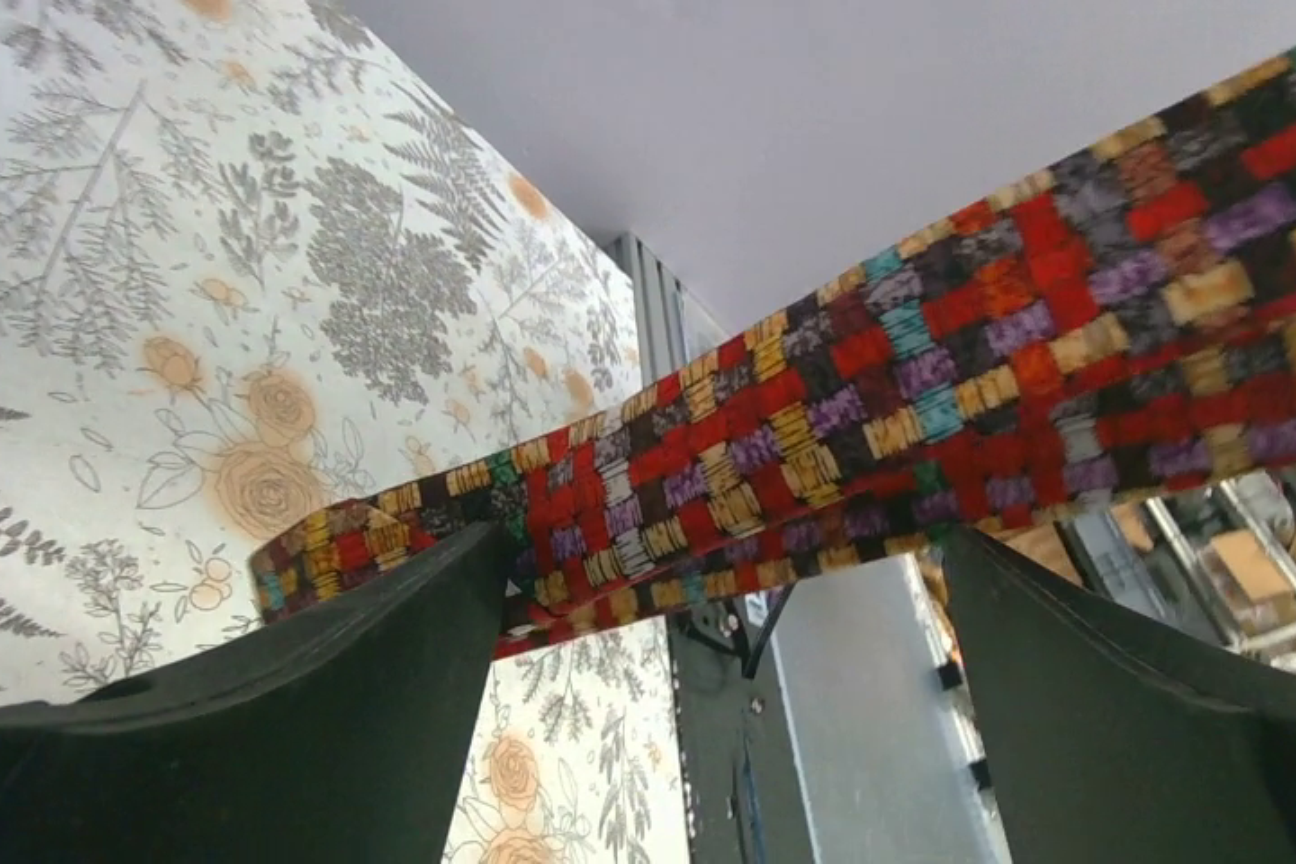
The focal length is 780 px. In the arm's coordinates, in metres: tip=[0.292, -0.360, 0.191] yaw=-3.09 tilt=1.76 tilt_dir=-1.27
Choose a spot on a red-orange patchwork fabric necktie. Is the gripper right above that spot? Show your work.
Red-orange patchwork fabric necktie: pixel (1199, 314)
Where the gripper would land: (205, 857)
Error right in the image ≈ -0.006 m (as if seen from straight overhead; perspective puts the point's pixel right of the landing spot)
Error up in the image ≈ -0.025 m (as if seen from straight overhead; perspective puts the point's pixel above the landing spot)
Image right, in the arm's axes = (cos(yaw), sin(yaw)) = (cos(-3.09), sin(-3.09)) = (-0.999, -0.052)
Image up, in the arm's axes = (-sin(yaw), cos(yaw)) = (0.052, -0.999)
Move = error right * image right + error up * image up = -0.006 * (-0.999, -0.052) + (-0.025) * (0.052, -0.999) = (0.005, 0.025) m
New position = tip + move = (0.292, -0.360) + (0.005, 0.025) = (0.297, -0.335) m
Length of the move = sqrt(0.005^2 + 0.025^2) = 0.025 m
Lined up (within 0.02 m)? 0.025 >= 0.02, so no
